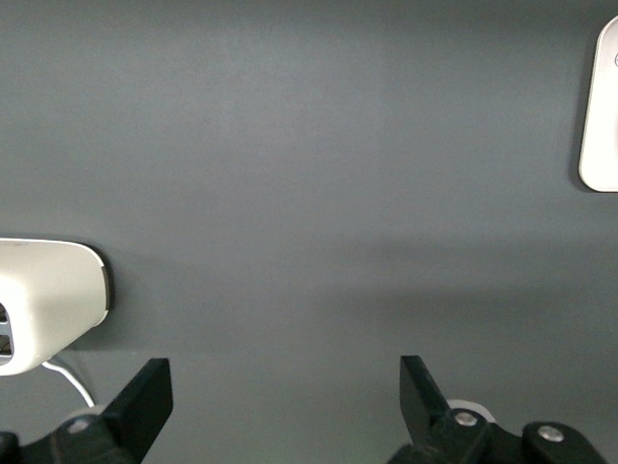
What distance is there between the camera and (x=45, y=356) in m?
0.487

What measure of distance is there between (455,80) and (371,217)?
0.211m

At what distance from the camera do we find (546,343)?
0.581 m

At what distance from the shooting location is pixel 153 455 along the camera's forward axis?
66.7 cm

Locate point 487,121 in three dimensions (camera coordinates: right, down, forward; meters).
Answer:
(0.239, -0.148, 0.521)

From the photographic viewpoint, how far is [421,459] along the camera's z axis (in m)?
0.084

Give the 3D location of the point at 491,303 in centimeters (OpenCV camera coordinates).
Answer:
(26.9, 10.5, 57.4)

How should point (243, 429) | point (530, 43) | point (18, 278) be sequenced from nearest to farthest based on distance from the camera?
point (18, 278)
point (530, 43)
point (243, 429)

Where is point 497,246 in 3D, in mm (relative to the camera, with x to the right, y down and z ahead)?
(269, 20, 556)

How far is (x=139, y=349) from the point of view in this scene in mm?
626

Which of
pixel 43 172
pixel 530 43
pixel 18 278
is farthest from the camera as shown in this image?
pixel 43 172

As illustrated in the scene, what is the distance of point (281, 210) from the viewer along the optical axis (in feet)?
1.851

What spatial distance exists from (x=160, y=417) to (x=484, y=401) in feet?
1.976

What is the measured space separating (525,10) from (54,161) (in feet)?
2.203

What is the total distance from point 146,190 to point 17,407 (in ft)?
1.480

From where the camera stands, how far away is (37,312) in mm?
458

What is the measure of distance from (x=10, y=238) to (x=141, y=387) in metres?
0.621

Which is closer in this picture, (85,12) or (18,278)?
(18,278)

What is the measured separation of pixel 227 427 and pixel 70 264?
357mm

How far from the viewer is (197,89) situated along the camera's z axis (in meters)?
0.536

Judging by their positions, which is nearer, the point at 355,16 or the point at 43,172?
the point at 355,16

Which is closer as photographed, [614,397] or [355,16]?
[355,16]

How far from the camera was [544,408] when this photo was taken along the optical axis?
0.603 m
